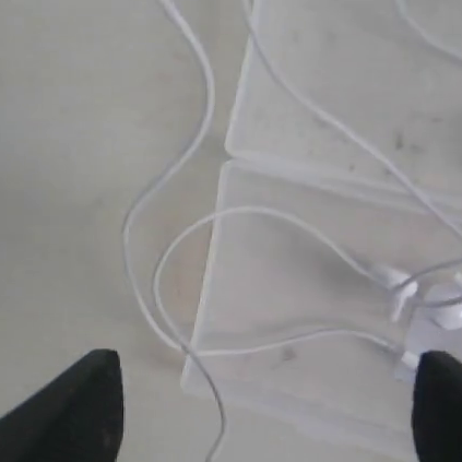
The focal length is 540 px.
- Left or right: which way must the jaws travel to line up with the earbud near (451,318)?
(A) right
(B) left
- (A)
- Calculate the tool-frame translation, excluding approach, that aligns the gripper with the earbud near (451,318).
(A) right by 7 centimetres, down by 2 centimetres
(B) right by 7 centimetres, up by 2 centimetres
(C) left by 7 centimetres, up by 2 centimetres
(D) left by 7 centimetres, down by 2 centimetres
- (A)
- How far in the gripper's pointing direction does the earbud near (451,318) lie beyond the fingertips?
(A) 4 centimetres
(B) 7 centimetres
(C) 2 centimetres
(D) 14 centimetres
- (B)
